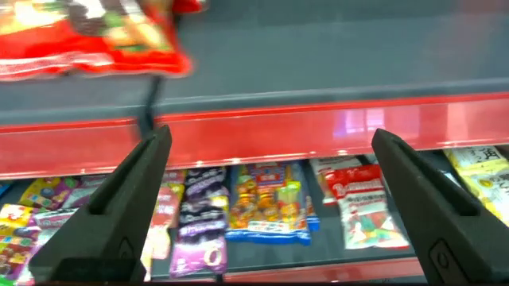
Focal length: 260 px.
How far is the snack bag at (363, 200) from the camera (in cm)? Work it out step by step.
Actual span ≈ 15.9 cm
Endpoints: (353, 167), (377, 246)
Span in the image = √((377 − 353)² + (246 − 167)²) = 83 px
Distance from the camera = focal length × actual span / span in the image = 260 × 15.9 / 83 = 49.8 cm
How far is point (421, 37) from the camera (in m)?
0.237
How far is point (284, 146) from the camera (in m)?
0.189
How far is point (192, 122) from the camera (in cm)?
18.2
